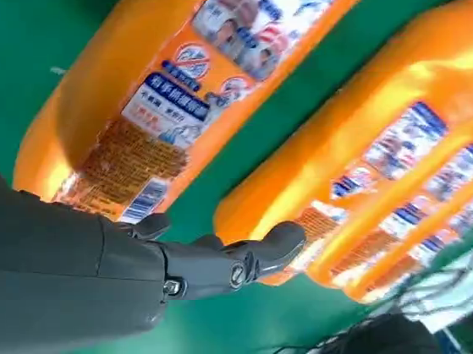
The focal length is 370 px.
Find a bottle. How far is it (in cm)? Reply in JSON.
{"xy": [433, 70], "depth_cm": 22.2}
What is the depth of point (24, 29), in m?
0.174
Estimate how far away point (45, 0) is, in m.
0.168
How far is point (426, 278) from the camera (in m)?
0.647
